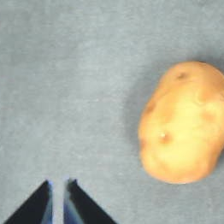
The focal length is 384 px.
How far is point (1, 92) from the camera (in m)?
0.424
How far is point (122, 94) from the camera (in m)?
0.355
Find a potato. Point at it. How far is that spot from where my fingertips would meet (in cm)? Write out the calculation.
Where the fingertips would meet: at (61, 189), depth ≈ 13.4 cm
Potato: at (188, 122), depth ≈ 26.5 cm
Forward = object depth - fingertip depth = 26.5 - 13.4 = 13.1 cm
Right of the fingertips ≈ 8.7 cm
Down from the fingertips ≈ -2.1 cm
Distance = √(forward² + right² + down²) = √(13.1² + 8.7² + (-2.1)²) = 15.9 cm
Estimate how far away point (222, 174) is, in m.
0.303
